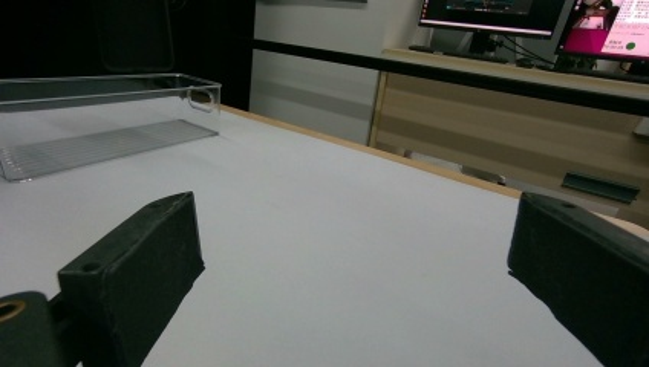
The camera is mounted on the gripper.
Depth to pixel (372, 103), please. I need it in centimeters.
roughly 153.2 centimeters
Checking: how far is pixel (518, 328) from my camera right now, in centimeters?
roughly 21.2 centimeters
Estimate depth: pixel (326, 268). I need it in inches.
roughly 9.7 inches
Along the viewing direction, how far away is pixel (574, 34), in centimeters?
roughly 140.5 centimeters
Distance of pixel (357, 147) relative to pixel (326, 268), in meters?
roughly 0.359 meters
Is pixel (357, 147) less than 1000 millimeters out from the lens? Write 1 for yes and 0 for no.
1
